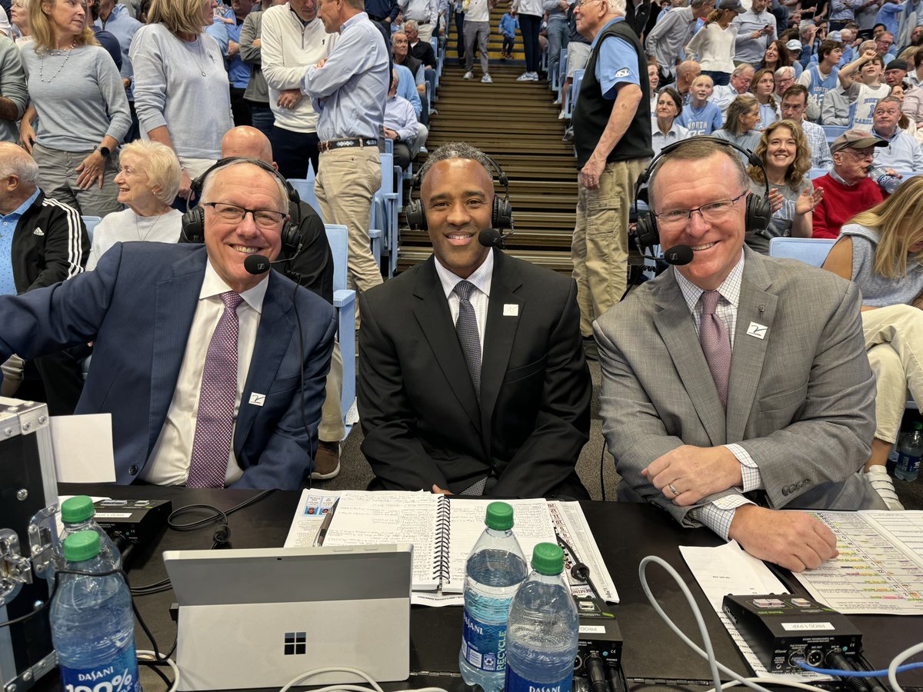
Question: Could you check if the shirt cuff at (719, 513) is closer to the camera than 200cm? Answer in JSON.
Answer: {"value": true}

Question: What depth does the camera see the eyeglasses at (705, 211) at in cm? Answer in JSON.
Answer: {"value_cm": 154}

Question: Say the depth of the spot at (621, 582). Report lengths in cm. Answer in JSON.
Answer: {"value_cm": 117}

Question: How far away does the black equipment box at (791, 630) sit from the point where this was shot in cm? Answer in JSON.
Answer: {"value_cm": 104}

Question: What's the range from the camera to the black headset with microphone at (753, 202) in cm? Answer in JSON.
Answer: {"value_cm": 164}

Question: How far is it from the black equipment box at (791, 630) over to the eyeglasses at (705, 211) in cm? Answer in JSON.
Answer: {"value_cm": 75}

